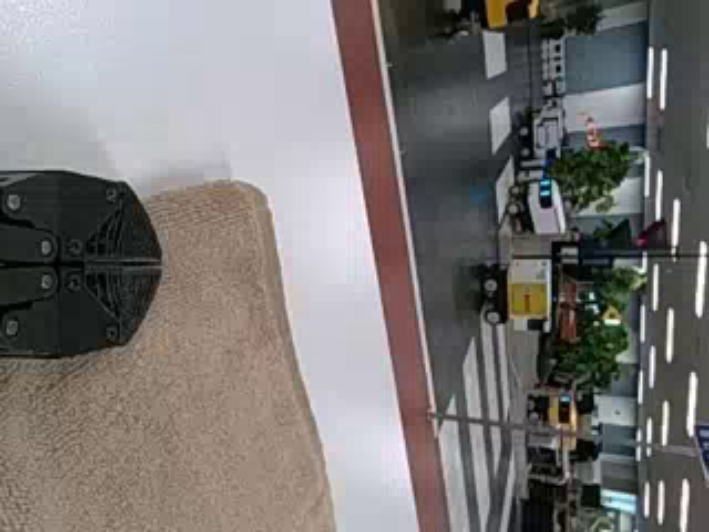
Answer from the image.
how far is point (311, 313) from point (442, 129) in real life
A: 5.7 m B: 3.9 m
B
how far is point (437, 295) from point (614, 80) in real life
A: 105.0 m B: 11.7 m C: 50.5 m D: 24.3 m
B
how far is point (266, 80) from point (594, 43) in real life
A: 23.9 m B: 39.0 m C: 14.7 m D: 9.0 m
C
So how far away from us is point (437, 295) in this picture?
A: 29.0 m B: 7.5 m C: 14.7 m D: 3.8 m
D
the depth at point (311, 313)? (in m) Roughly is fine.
0.3 m
